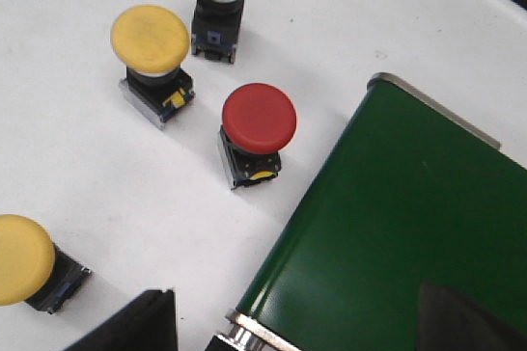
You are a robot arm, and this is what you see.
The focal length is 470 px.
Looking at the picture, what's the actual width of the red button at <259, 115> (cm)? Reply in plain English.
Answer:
To grasp the red button at <259, 115>, the gripper must open about 3.7 centimeters.
